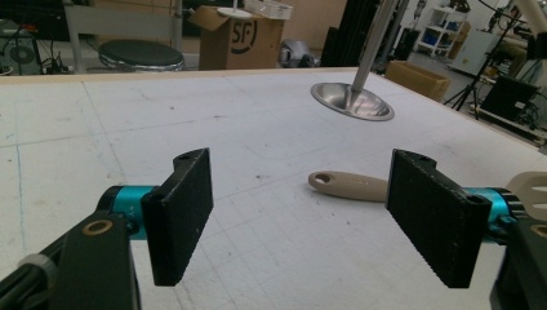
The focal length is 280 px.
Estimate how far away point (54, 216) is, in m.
0.186
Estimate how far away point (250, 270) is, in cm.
18.3
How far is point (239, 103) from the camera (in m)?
0.389
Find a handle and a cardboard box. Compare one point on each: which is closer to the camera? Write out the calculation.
Handle: at (341, 184), depth ~ 25.7 cm
Cardboard box: at (240, 44), depth ~ 177.4 cm
Compare the depths: 25.7 < 177.4
Closer to the camera: handle
